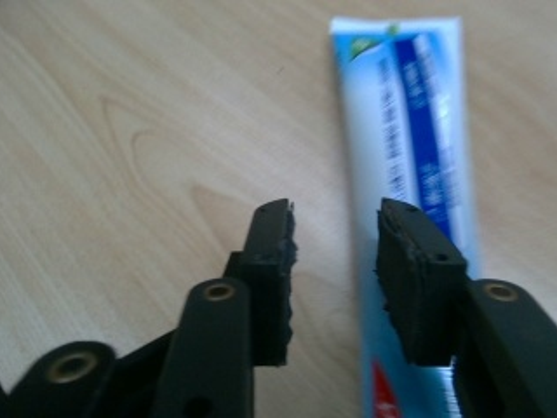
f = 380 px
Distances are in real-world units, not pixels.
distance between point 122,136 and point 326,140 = 9.5 centimetres.
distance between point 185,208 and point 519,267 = 13.3 centimetres.
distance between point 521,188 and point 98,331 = 17.3 centimetres.
